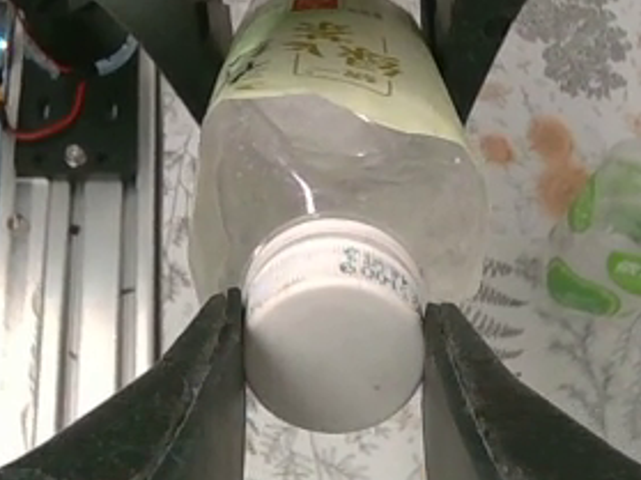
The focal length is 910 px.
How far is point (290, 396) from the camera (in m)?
0.143
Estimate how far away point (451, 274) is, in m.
0.186
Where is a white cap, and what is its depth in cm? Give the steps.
Location: (334, 308)
Edges: (334, 219), (334, 430)
Size in the image = 430 - 219 = 211 px
True size ≈ 3.4 cm
Distance from the camera = focal length * true size / size in the image = 910 * 3.4 / 211 = 14.7 cm
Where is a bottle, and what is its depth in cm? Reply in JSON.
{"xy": [338, 200], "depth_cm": 16.7}
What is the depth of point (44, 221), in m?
0.517
